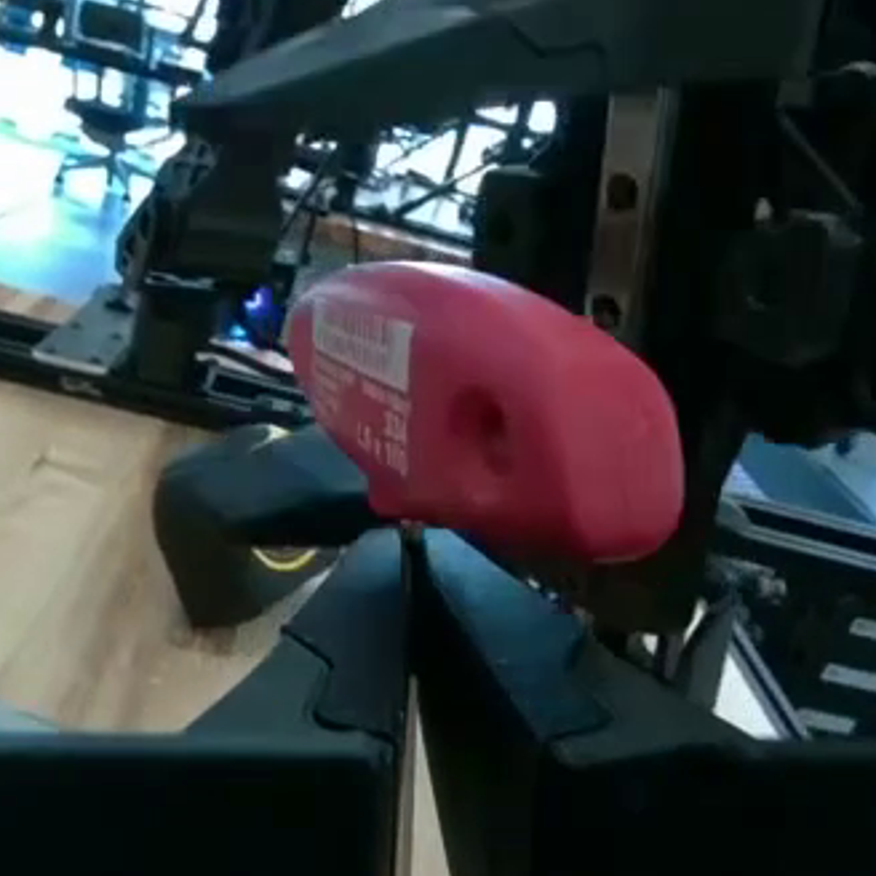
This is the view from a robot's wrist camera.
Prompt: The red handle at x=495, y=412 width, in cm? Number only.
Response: 2.5

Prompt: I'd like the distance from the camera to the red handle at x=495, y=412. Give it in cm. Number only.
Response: 8.6

